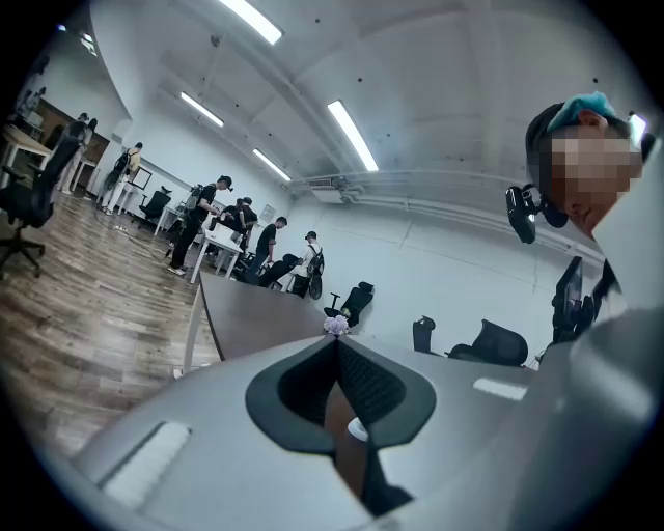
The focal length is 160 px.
The spot at (464, 215) lies at roughly 2.01 metres from the camera.
Comparing the spot at (374, 157) with the spot at (368, 244), the nearer to the camera is the spot at (374, 157).
Of the two, the spot at (383, 142) and the spot at (340, 244), the farther is the spot at (340, 244).
The straight-line distance between the spot at (383, 142) and the spot at (368, 244) is 2.10 metres.
The distance separating the spot at (374, 157) and the spot at (464, 215) is roughly 1.69 metres.
Measured from the camera, the spot at (440, 147) is 2.05 metres away.
